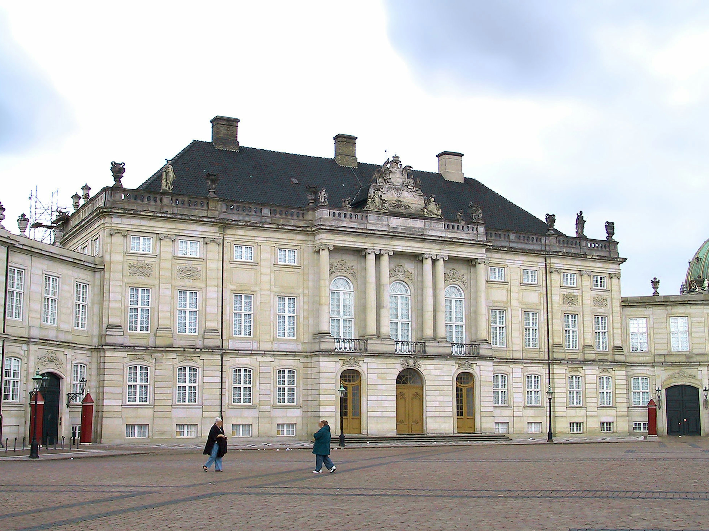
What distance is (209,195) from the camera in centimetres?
5173

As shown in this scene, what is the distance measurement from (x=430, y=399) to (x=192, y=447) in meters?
15.6

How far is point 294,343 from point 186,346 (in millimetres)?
6358

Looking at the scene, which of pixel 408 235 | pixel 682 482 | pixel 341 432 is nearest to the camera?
pixel 682 482

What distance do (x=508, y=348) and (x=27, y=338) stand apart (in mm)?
29829

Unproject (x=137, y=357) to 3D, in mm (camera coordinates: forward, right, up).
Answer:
(48978, -11016, -4669)

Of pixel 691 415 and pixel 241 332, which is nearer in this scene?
pixel 241 332

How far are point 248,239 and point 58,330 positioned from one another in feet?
37.8

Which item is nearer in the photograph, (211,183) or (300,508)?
(300,508)

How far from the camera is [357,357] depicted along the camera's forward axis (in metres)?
53.5

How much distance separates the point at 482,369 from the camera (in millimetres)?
57556

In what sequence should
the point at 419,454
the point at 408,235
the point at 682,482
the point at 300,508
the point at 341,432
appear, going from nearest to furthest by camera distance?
the point at 300,508 < the point at 682,482 < the point at 419,454 < the point at 341,432 < the point at 408,235

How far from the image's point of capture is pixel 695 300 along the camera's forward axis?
66.0 metres

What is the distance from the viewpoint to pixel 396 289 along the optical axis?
56.7 m

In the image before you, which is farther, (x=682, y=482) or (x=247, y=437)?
(x=247, y=437)

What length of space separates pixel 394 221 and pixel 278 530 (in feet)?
134

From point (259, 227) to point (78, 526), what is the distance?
36.9 m

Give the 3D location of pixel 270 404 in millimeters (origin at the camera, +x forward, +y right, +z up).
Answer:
(52504, -4587, -7560)

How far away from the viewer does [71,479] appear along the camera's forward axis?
25.2m

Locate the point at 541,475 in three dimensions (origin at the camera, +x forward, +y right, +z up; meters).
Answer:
(26.20, 5.09, -5.72)

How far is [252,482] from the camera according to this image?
24830 millimetres

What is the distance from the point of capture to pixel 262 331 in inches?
2077

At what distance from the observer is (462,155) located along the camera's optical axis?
221 ft
